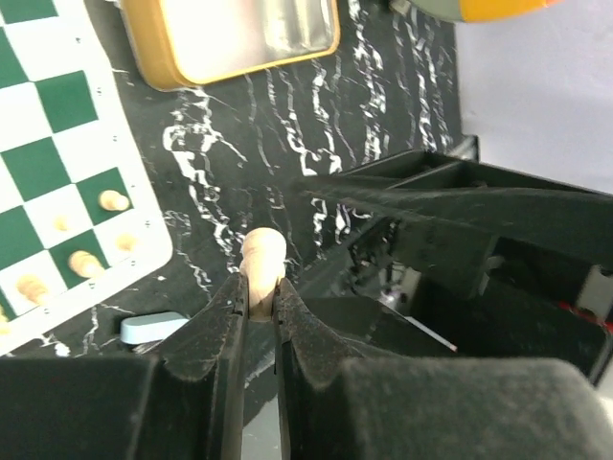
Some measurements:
[request] Work out which of the surface at (356, 221) and the surface at (142, 257) is closer to the camera.
Options: the surface at (142, 257) | the surface at (356, 221)
[reply] the surface at (142, 257)
[request] Compute the depth of the surface at (251, 411) in camera coordinates.
Options: 473 mm | 227 mm
[reply] 473 mm
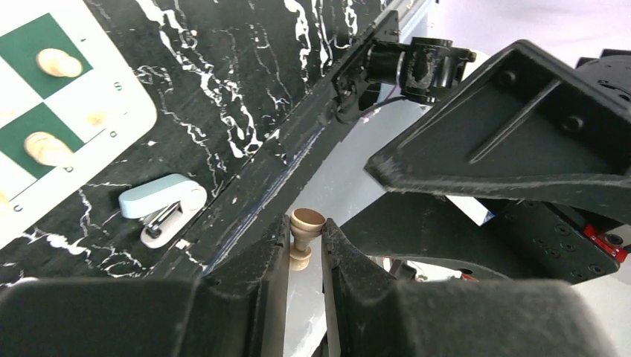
[request] Work out which of the surface at (460, 251) and the surface at (187, 81) is closer to the camera.
Options: the surface at (187, 81) | the surface at (460, 251)
[reply] the surface at (460, 251)
[request] Compute the depth of the surface at (160, 184) in camera coordinates.
Options: 151 mm | 480 mm | 269 mm
[reply] 269 mm
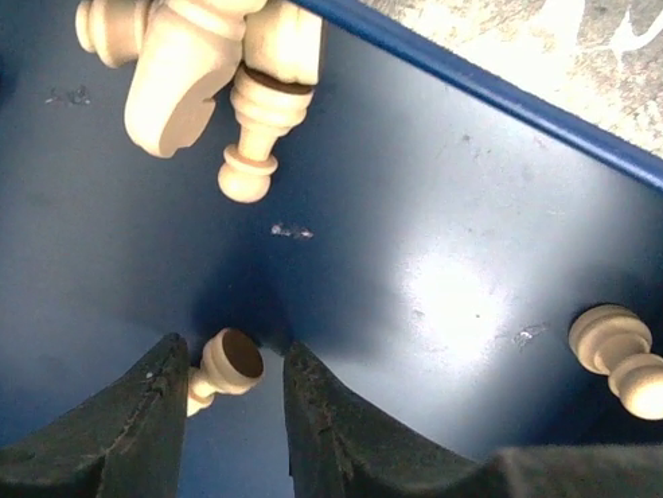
[request] Work out which of the surface at (435, 179) and the surface at (439, 412) is closer to the camera.
Options: the surface at (439, 412) | the surface at (435, 179)
[reply] the surface at (435, 179)
[request] Compute the depth of the surface at (128, 31) in camera coordinates.
Options: 108 mm | 56 mm | 408 mm | 210 mm
[reply] 108 mm
